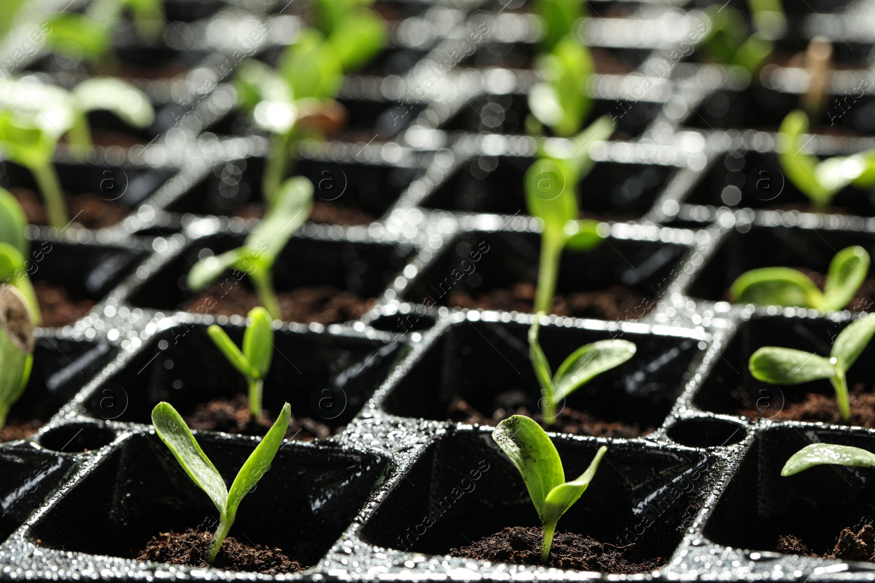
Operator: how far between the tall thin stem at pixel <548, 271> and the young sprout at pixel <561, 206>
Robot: 0.015 metres.
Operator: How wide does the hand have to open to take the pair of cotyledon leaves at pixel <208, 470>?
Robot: 0.017 metres.
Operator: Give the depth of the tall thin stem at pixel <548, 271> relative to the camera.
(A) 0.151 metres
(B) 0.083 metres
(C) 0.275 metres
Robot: C
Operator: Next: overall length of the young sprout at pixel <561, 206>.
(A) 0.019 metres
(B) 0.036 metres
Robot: B
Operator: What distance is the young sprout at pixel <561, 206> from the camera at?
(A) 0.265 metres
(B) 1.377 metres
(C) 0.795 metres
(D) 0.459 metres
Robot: A
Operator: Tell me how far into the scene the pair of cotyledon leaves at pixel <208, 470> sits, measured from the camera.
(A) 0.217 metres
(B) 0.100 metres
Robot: A
